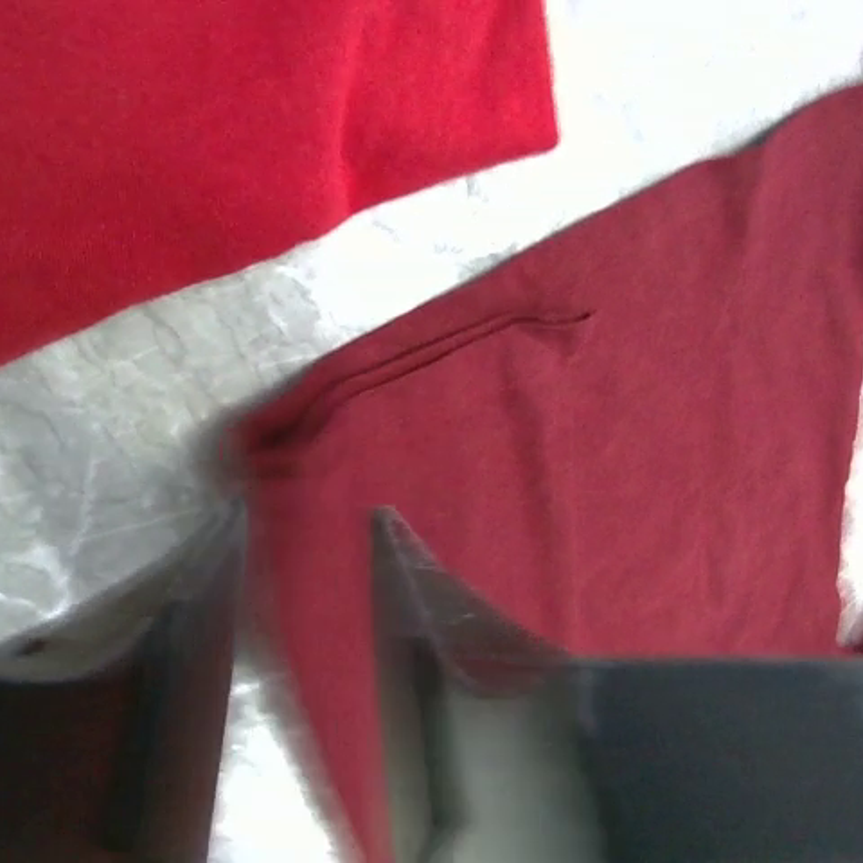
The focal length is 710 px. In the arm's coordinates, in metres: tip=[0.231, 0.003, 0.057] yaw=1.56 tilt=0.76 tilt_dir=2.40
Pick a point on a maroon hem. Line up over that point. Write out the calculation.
Maroon hem: pixel (396, 349)
Spot straight below the gripper: (218, 451)
Error right in the picture ≈ 0.055 m
Error up in the picture ≈ 0.023 m
Picture right, in the arm's axes = (cos(yaw), sin(yaw)) = (cos(1.56), sin(1.56)) = (0.011, 1.000)
Picture up, in the arm's axes = (-sin(yaw), cos(yaw)) = (-1.000, 0.011)
Move = error right · picture right + error up · picture up = 0.055 · (0.011, 1.000) + 0.023 · (-1.000, 0.011) = (-0.022, 0.055) m
New position = tip + move = (0.231, 0.003) + (-0.022, 0.055) = (0.209, 0.058) m
Distance to move = √((-0.022)² + 0.055²) = 0.059 m
Lined up already (within 0.02 m)? 0.059 ≥ 0.02, so no
